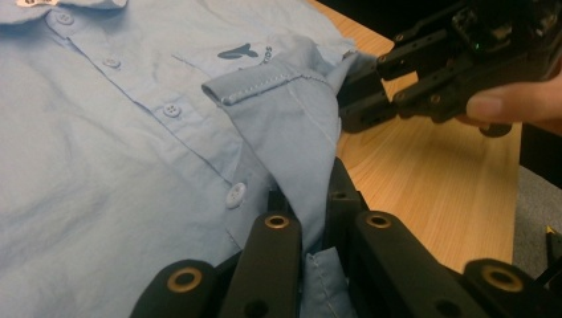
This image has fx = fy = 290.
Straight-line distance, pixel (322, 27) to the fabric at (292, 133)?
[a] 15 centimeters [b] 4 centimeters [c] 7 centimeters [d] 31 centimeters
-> [d] 31 centimeters
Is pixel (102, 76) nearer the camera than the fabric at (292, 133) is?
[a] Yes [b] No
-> [b] No
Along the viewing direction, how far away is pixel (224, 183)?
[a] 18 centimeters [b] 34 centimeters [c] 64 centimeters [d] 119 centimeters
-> [a] 18 centimeters
